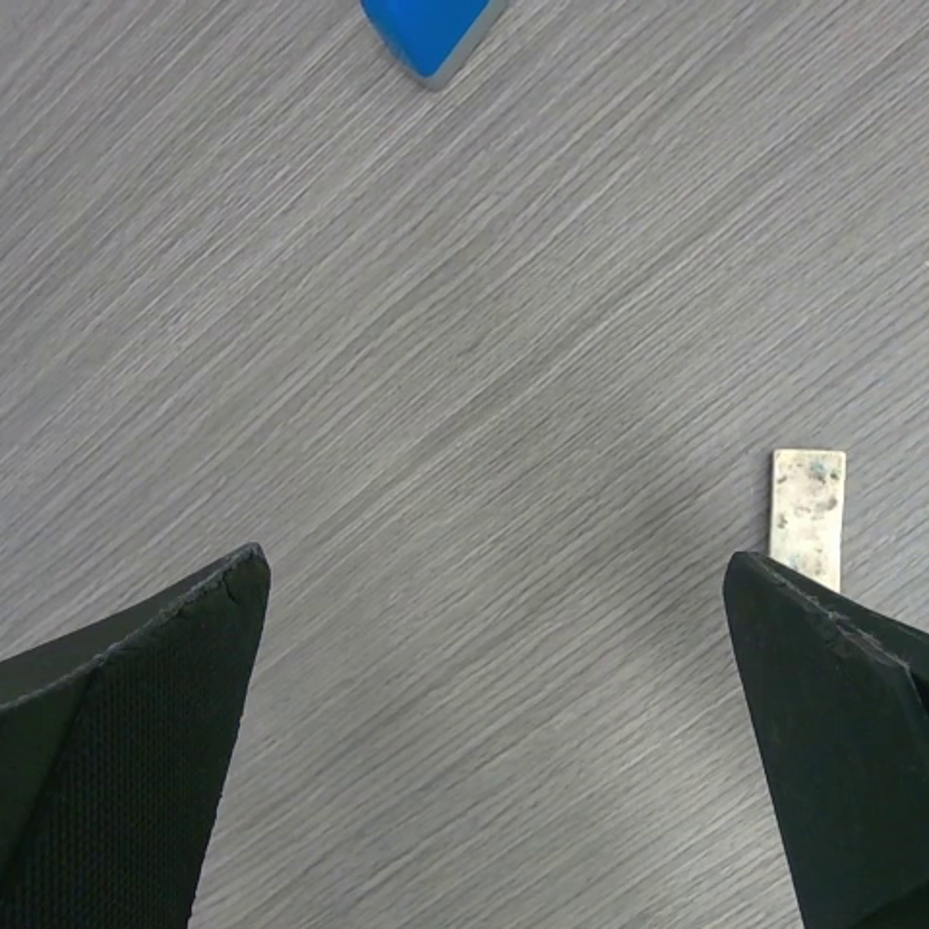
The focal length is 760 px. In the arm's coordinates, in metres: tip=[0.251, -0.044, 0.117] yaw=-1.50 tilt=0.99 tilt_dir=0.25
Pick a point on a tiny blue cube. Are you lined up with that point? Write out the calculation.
Tiny blue cube: pixel (430, 33)
Where the gripper would land if lowered vertically: (591, 550)
Gap right in the picture ≈ -0.046 m
Gap up in the picture ≈ 0.170 m
Picture right, in the arm's axes = (cos(yaw), sin(yaw)) = (cos(-1.50), sin(-1.50)) = (0.071, -0.997)
Picture up, in the arm's axes = (-sin(yaw), cos(yaw)) = (0.997, 0.071)
Move = gap right × picture right + gap up × picture up = -0.046 × (0.071, -0.997) + 0.170 × (0.997, 0.071) = (0.166, 0.058) m
Goal = tip + move = (0.251, -0.044) + (0.166, 0.058) = (0.417, 0.014) m
Distance to move = √(0.166² + 0.058²) = 0.176 m
Lined up (within 0.02 m)? 0.176 ≥ 0.02, so no
